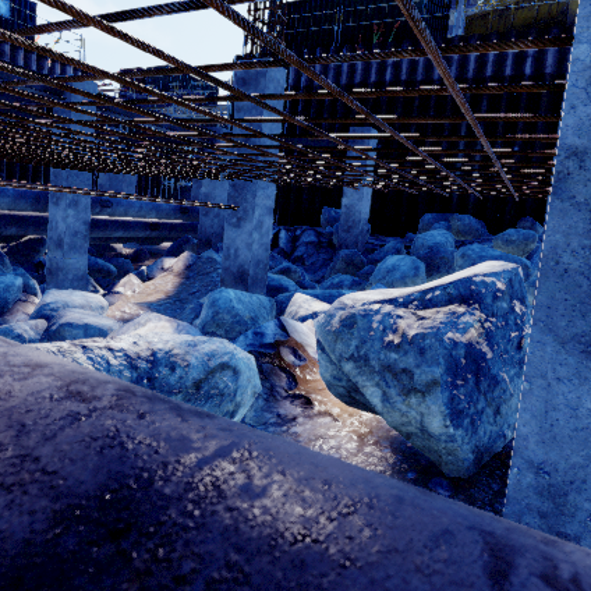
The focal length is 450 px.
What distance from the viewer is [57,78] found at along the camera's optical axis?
7.17 ft

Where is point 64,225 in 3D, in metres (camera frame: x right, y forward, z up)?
(-5.10, 10.02, 1.61)

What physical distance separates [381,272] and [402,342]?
25.5ft

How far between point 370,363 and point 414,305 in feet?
1.10

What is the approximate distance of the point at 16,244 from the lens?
502 inches

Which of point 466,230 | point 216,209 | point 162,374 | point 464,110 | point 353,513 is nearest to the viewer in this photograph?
point 353,513

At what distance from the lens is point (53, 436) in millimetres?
534

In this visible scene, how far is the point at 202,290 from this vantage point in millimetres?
10412

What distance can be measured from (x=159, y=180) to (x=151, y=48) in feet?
99.3

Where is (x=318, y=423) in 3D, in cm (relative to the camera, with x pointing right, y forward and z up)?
(13, 249, -68)

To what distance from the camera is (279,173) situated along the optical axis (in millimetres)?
5644

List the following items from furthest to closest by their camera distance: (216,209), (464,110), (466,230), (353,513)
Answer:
(216,209)
(466,230)
(464,110)
(353,513)

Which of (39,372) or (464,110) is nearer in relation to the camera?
(39,372)

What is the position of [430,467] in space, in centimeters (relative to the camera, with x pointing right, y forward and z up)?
(59, 197, -73)

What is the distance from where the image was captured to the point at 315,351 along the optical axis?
3.60 meters

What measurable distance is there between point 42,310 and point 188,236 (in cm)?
1074

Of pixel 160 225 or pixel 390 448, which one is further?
pixel 160 225

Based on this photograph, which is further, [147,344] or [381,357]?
[381,357]

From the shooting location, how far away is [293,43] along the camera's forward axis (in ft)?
55.0

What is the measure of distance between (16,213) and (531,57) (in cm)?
1434

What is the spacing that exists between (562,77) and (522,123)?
1480 mm

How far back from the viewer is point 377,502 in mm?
461

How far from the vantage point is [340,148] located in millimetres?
3369
